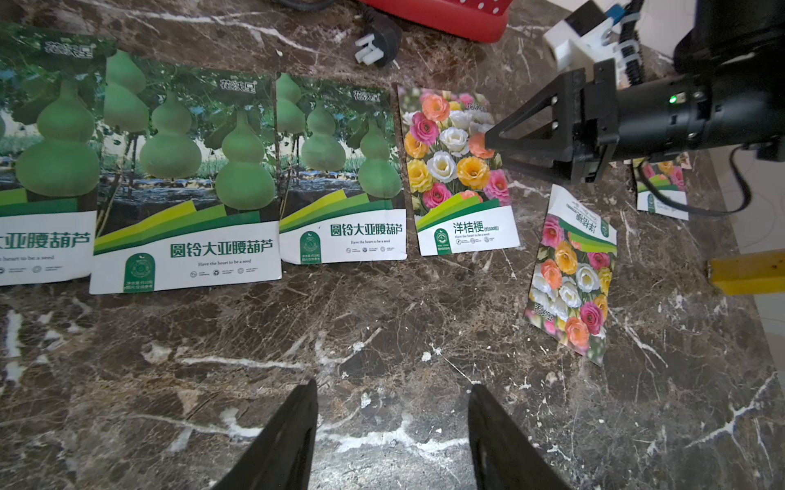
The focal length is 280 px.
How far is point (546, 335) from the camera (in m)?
0.295
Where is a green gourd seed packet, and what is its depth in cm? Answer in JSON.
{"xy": [63, 62], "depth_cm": 19.9}
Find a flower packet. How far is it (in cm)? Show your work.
Location: (576, 254)
Endpoints: (562, 343), (591, 210)
Apparent size = √((591 - 562)² + (343 - 210)²) = 136 px
Actual size ≈ 16.9 cm
Depth = focal length × actual size / apparent size = 280 × 16.9 / 136 = 34.8 cm
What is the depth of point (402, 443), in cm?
22.4
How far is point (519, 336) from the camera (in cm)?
28.3
